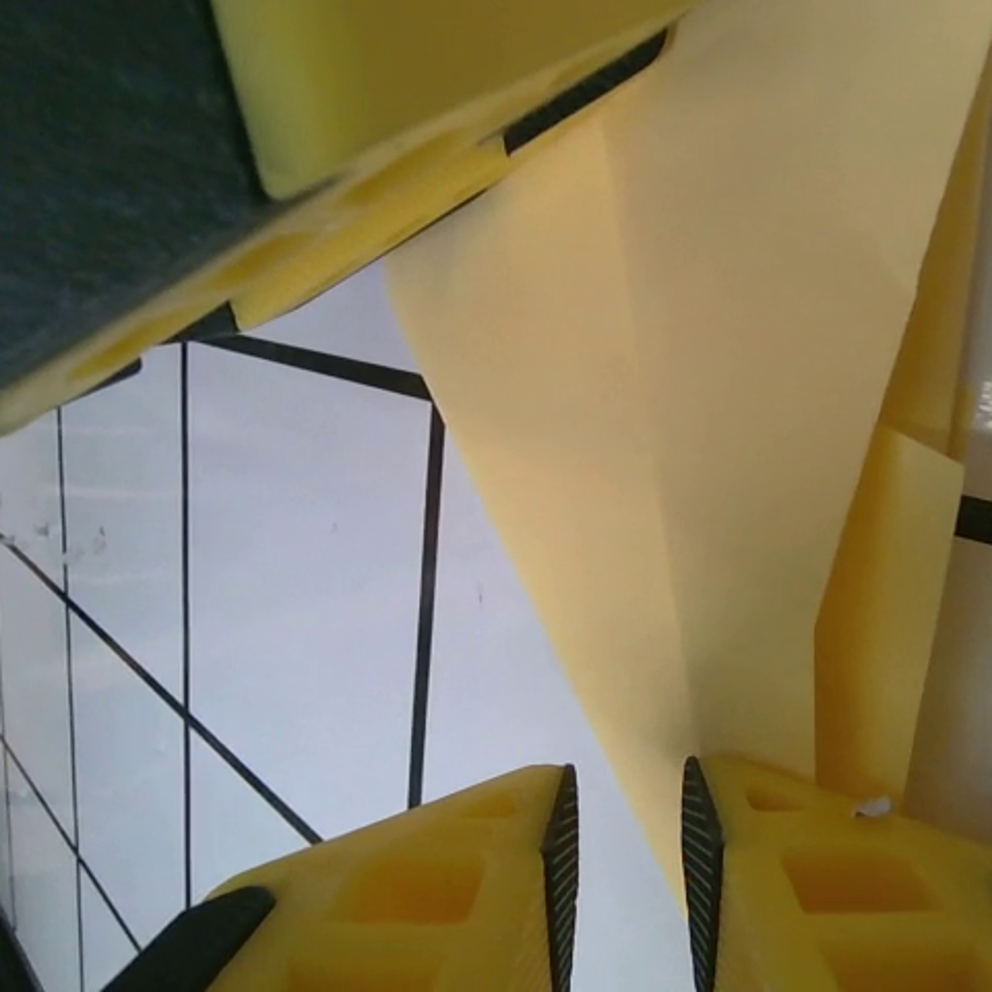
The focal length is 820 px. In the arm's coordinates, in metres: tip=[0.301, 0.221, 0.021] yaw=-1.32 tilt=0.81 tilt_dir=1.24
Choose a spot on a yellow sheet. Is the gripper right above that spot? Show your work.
Yellow sheet: pixel (654, 329)
Spot straight below the gripper: (696, 773)
Gap right in the image ≈ -0.002 m
Gap up in the image ≈ 0.055 m
Image right, in the arm's axes = (cos(yaw), sin(yaw)) = (cos(-1.32), sin(-1.32)) = (0.248, -0.969)
Image up, in the arm's axes = (-sin(yaw), cos(yaw)) = (0.969, 0.248)
Move = gap right × image right + gap up × image up = -0.002 × (0.248, -0.969) + 0.055 × (0.969, 0.248) = (0.053, 0.016) m
Goal = tip + move = (0.301, 0.221) + (0.053, 0.016) = (0.354, 0.237) m
Length of the move = √(0.053² + 0.016²) = 0.055 m
Lined up (within 0.02 m)? 0.055 ≥ 0.02, so no
